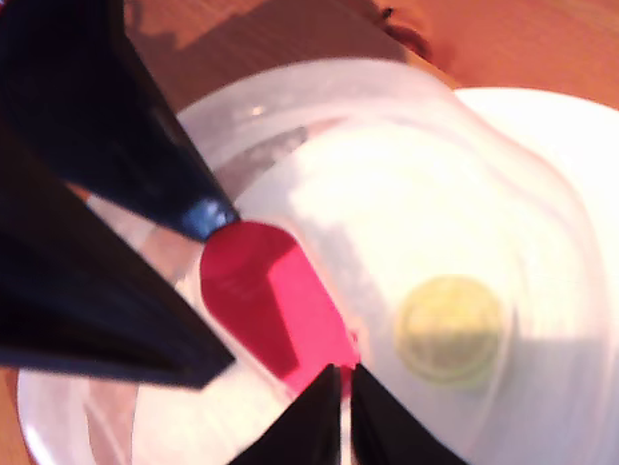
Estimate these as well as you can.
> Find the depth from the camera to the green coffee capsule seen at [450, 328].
19 cm or so.
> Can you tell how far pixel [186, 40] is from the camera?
The depth is 34 cm.
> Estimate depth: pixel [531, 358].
About 17 cm.
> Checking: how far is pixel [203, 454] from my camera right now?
Its depth is about 21 cm.
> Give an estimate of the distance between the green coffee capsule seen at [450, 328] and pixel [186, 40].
Roughly 23 cm in a straight line.
